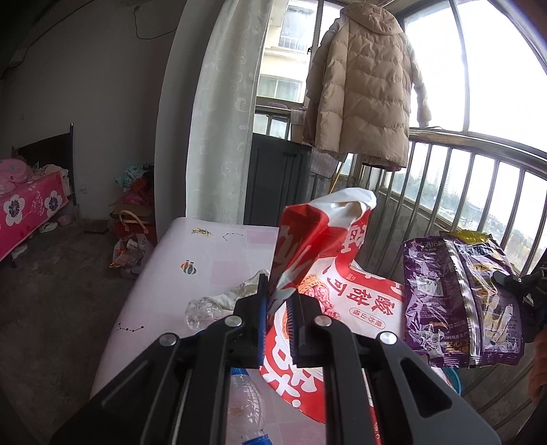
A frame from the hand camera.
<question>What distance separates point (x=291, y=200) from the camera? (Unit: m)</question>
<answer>Looks like 1.190 meters.</answer>
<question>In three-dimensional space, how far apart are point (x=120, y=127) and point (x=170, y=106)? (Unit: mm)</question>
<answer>They're about 1113 millimeters apart.</answer>
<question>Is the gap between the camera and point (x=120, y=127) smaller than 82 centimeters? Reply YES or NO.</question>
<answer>NO</answer>
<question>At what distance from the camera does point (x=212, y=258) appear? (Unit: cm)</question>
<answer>I'd estimate 53.1 centimeters.</answer>
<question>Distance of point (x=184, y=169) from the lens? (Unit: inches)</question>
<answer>Maybe 34.2 inches.</answer>
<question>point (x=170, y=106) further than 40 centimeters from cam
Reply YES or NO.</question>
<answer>YES</answer>
